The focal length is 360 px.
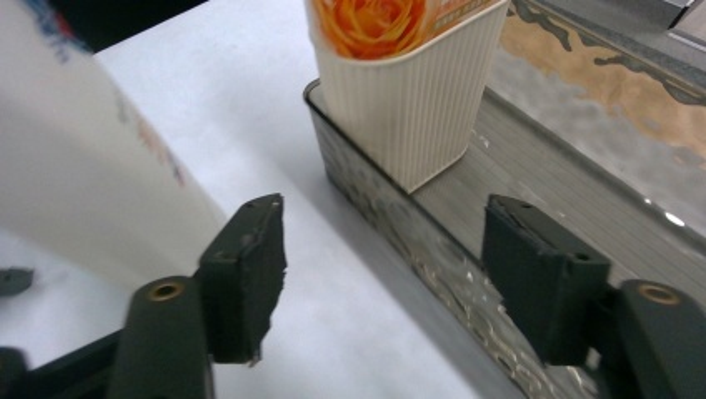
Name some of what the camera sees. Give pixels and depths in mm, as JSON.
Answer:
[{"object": "orange-label pump bottle", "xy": [403, 100], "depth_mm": 163}]

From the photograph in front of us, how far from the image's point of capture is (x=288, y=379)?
193mm

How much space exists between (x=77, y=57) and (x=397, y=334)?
0.606 feet

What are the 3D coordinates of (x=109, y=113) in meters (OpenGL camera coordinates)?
(-0.079, 0.028, -0.117)

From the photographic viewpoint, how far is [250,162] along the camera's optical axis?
270 mm

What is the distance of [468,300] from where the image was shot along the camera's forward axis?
0.168m

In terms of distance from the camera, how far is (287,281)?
0.221 m

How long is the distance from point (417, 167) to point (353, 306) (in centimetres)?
9.0

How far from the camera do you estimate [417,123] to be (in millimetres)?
184

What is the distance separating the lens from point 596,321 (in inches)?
2.68

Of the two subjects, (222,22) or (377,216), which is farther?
(222,22)

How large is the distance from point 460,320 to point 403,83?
0.127 metres

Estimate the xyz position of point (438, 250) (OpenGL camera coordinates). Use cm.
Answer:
(3.8, -2.3, -16.1)

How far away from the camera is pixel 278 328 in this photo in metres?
0.207

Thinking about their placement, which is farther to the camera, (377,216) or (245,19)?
(245,19)

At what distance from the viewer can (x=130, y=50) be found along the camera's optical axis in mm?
351

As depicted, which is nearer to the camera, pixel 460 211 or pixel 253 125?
pixel 460 211

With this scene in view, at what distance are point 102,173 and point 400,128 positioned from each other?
0.124m
